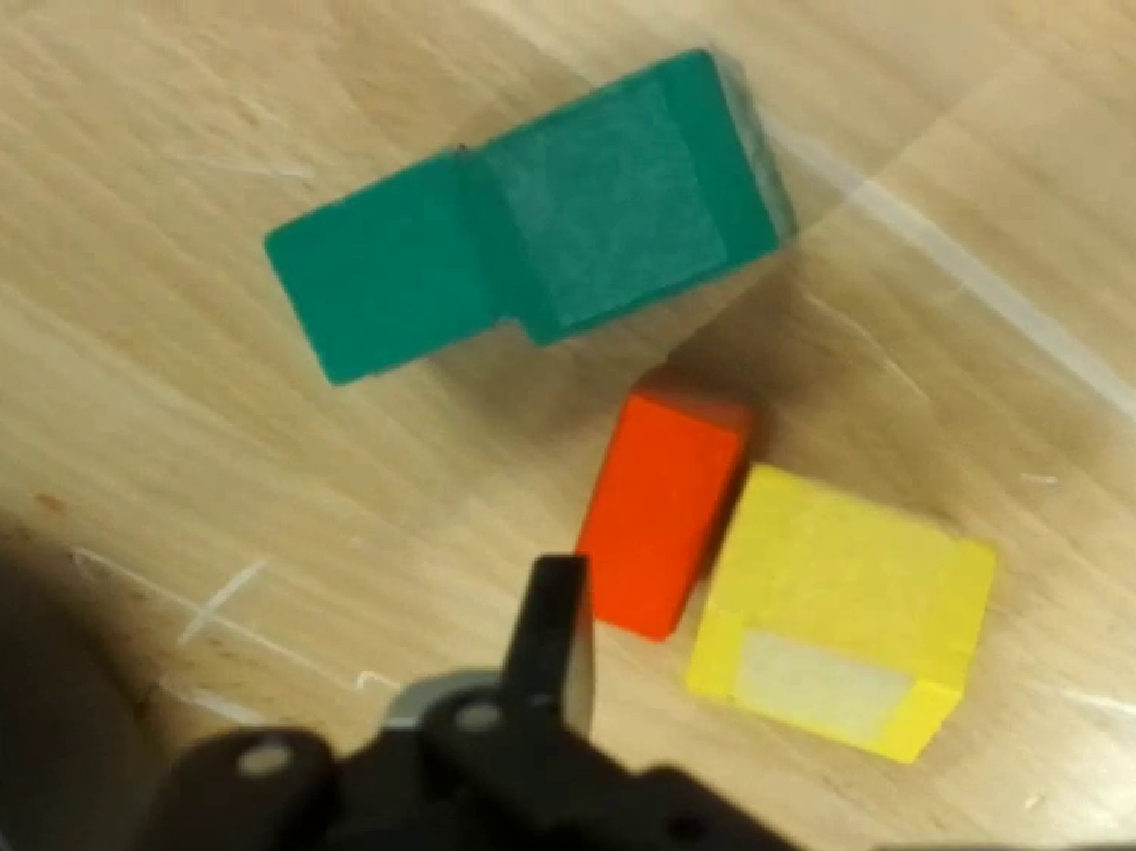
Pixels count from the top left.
1. If this image had been mistakenly mirrored left-to-right, on which side of the yellow block near <848, 584> would the red block near <673, 462> appear, left or right?
A) left
B) right
B) right
2. If the photo were cut vertically halfway between the green block near <618, 203> and the yellow block near <848, 584>, would the green block near <618, 203> be on the left or right piece?
A) right
B) left
B) left
3. With a dark bar growing down from the image's top, would the yellow block near <848, 584> stay uncovered longer than the green block near <618, 203>?
A) yes
B) no
A) yes
